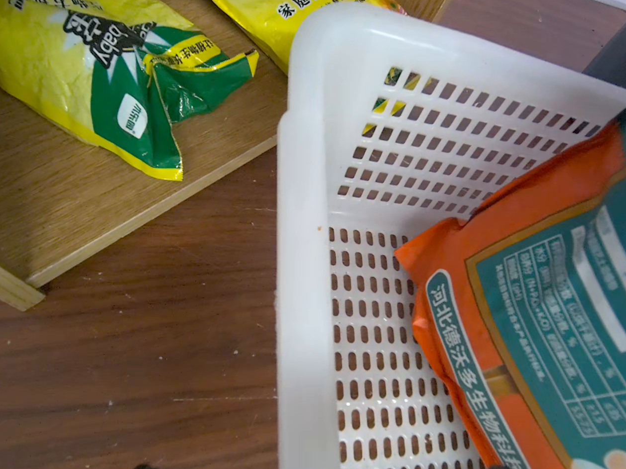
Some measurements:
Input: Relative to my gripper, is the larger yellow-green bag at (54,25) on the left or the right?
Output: left
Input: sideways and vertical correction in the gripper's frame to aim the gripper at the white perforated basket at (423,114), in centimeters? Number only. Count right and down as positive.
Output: (5.2, -7.9)
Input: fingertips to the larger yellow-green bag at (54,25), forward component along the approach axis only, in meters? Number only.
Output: 0.118
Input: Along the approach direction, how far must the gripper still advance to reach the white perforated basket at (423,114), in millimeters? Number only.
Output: 119
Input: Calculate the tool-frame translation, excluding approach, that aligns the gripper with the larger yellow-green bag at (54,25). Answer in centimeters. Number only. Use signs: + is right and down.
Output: (-11.7, -11.3)
